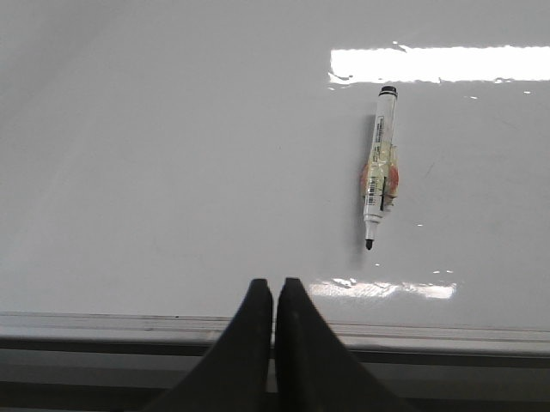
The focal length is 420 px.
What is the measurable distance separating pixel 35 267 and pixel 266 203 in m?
0.191

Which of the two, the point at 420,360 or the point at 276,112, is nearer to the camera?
the point at 420,360

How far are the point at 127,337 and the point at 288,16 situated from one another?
31.5 centimetres

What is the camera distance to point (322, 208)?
352 mm

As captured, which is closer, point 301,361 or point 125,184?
point 301,361

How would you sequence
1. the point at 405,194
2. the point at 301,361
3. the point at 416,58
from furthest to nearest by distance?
the point at 416,58 → the point at 405,194 → the point at 301,361

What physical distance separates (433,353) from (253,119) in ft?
0.776

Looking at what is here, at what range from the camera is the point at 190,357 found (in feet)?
1.064

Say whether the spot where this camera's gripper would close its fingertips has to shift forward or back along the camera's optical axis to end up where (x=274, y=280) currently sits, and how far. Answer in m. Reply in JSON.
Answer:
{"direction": "forward", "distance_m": 0.219}

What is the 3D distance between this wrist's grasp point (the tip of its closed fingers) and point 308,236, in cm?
23.0

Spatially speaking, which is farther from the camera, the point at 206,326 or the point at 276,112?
the point at 276,112

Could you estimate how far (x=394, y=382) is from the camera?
1.107ft

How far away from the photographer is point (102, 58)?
0.398 m

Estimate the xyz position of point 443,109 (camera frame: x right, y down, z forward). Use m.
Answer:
(0.148, -0.070, 0.376)

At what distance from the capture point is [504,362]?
1.050 feet

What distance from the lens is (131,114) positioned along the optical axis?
1.247 feet

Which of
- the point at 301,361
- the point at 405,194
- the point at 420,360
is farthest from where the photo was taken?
the point at 405,194

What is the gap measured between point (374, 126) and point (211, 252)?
0.555 ft

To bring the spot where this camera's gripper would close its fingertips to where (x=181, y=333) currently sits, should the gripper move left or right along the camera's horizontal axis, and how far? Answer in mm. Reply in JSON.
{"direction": "left", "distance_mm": 71}

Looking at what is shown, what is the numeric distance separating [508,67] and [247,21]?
0.797ft

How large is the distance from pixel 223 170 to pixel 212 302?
10.9cm

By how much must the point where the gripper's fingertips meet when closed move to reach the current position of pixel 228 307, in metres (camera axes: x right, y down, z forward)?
(-0.037, 0.059, 0.213)

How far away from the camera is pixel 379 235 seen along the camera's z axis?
0.345 m

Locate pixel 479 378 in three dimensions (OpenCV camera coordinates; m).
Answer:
(0.158, 0.147, 0.331)

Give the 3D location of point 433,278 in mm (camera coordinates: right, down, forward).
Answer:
(124, 70, 334)

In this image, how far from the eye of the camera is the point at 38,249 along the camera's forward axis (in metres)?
0.346

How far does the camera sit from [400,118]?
37.5cm
